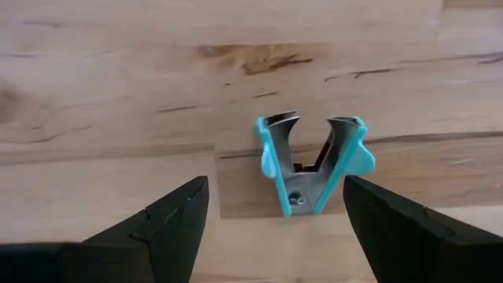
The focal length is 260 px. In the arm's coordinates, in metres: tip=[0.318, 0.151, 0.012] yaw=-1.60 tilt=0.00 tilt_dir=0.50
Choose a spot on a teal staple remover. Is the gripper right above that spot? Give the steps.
Teal staple remover: at (312, 163)
Spot straight below the gripper: (277, 168)
Error right in the picture ≈ 0.020 m
Error up in the picture ≈ -0.003 m
Picture right, in the arm's axes = (cos(yaw), sin(yaw)) = (cos(-1.60), sin(-1.60)) = (-0.029, -1.000)
Picture up, in the arm's axes = (-sin(yaw), cos(yaw)) = (1.000, -0.029)
Move = error right × picture right + error up × picture up = 0.020 × (-0.029, -1.000) + (-0.003) × (1.000, -0.029) = (-0.004, -0.020) m
New position = tip + move = (0.318, 0.151) + (-0.004, -0.020) = (0.314, 0.131) m
Distance to move = √((-0.004)² + (-0.020)²) = 0.02040 m
Lined up (within 0.02 m)? 0.02040 ≥ 0.02, so no
